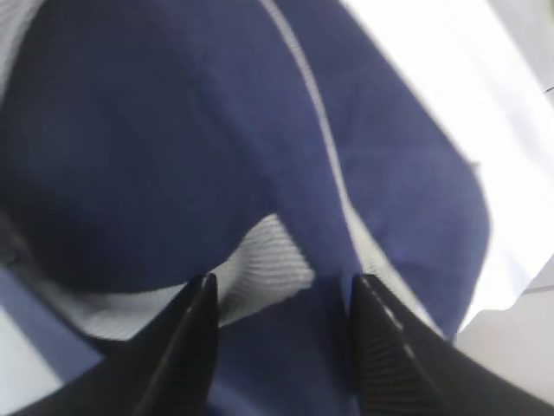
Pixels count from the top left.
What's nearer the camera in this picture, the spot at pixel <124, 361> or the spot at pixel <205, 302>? The spot at pixel <124, 361>
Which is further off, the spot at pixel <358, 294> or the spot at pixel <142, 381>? The spot at pixel <358, 294>
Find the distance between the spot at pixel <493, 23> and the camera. 68.6 cm
